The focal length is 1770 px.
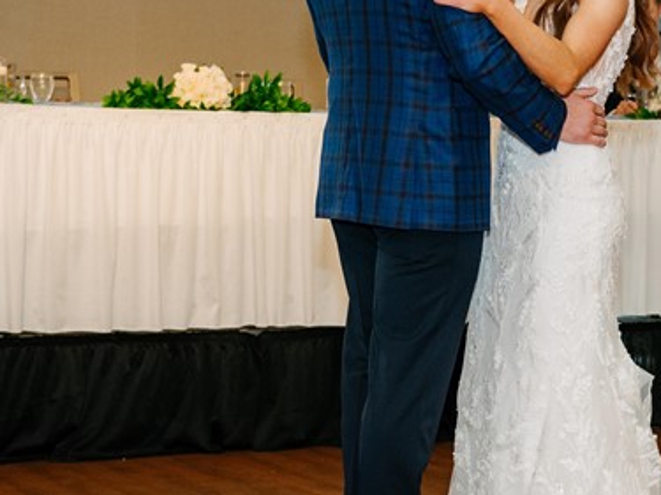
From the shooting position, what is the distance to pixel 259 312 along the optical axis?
19.0ft

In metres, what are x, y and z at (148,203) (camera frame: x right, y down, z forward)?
(-0.57, -0.14, 5.64)

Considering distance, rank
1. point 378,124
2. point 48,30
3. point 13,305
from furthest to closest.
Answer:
point 48,30, point 13,305, point 378,124

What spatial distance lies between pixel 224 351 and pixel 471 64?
8.68ft

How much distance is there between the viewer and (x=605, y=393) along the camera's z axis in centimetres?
353

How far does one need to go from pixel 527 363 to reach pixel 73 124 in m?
2.37

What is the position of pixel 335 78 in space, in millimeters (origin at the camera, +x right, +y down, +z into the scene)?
(11, -335, 3506)

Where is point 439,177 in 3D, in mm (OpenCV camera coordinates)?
(207, -133, 3346)

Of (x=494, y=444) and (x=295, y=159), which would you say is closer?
(x=494, y=444)

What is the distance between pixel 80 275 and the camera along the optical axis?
5.59 m

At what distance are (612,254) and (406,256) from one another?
1.59 feet

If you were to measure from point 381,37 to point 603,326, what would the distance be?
29.8 inches

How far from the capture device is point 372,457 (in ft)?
11.3

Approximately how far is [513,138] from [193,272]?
7.36 feet

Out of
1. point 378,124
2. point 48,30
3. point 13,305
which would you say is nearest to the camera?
point 378,124

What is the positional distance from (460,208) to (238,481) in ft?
6.97

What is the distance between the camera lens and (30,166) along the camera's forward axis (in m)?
5.51

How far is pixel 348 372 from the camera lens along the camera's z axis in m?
3.56

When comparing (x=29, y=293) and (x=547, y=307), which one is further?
(x=29, y=293)

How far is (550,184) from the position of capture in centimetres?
359

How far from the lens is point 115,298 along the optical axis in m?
5.64

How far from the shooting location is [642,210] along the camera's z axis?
20.1 feet

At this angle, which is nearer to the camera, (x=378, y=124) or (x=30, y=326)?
(x=378, y=124)
